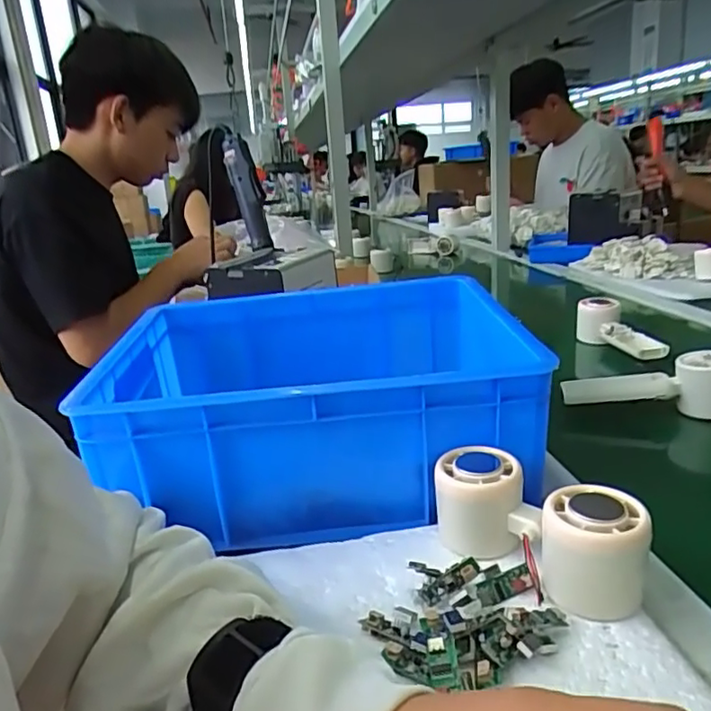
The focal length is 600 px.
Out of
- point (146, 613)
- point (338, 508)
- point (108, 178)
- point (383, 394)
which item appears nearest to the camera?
point (146, 613)

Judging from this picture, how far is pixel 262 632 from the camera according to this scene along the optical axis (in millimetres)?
257

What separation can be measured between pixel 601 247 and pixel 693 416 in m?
0.802

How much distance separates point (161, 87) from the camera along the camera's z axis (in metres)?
1.050

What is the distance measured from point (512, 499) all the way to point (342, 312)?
11.98 inches

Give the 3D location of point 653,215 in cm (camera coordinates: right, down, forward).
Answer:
(66.5, -31.3, 133.3)

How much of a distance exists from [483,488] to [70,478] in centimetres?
23.4

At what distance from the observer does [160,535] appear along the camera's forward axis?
32.6 centimetres

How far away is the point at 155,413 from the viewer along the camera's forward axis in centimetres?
39.1

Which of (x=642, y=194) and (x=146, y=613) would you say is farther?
(x=642, y=194)

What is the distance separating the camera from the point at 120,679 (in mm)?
277

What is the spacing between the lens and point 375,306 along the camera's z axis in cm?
61.8

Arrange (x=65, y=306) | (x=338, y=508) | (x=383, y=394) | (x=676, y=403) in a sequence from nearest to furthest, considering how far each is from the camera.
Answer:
(x=383, y=394)
(x=338, y=508)
(x=676, y=403)
(x=65, y=306)

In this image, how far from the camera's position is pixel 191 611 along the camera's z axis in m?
0.275

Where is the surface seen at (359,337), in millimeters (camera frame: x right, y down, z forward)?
(4, -19, 632)

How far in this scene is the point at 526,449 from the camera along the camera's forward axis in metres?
0.427

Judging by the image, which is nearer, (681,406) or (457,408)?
(457,408)

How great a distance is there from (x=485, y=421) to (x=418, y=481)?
0.068 meters

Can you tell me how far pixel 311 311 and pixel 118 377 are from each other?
0.709 feet

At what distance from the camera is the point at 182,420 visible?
395mm

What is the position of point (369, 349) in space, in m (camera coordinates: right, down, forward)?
(0.015, -0.007, 0.634)

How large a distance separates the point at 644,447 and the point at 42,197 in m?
0.907

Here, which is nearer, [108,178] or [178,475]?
[178,475]
